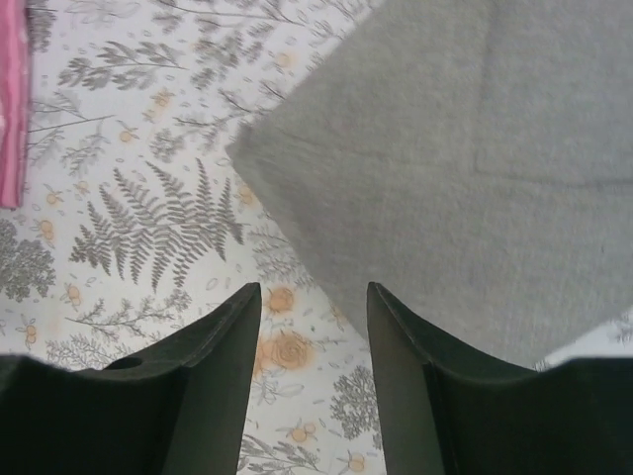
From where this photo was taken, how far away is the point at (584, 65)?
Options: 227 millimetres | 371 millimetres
227 millimetres

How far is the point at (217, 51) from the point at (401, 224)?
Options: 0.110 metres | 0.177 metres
0.177 metres

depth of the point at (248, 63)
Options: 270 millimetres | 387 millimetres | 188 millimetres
270 millimetres

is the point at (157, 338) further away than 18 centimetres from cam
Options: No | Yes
Yes

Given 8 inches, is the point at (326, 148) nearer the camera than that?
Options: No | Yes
No

